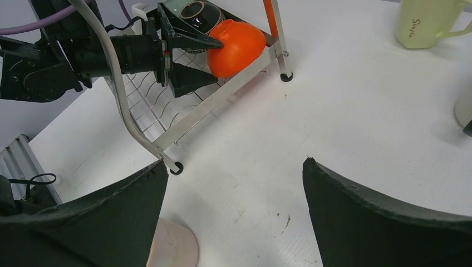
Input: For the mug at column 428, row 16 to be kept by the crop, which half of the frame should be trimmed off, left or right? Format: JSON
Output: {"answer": "left"}
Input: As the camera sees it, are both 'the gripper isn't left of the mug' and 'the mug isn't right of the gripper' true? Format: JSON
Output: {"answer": "no"}
